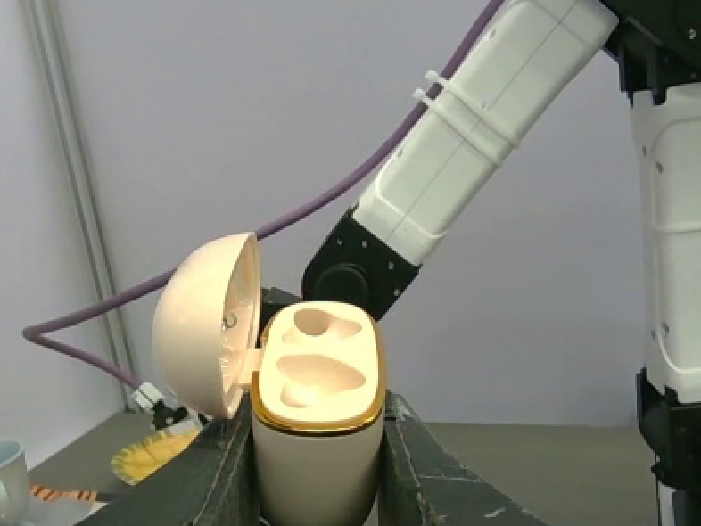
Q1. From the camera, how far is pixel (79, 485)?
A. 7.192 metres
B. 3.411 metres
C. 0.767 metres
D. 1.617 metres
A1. C

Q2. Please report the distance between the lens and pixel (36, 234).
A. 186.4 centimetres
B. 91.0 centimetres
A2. B

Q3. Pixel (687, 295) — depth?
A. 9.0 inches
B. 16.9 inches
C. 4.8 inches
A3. B

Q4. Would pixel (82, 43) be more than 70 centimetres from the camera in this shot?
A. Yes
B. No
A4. A

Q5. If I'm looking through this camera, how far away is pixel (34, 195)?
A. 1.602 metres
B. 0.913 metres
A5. B

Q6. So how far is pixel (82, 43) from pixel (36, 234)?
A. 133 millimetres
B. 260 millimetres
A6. B

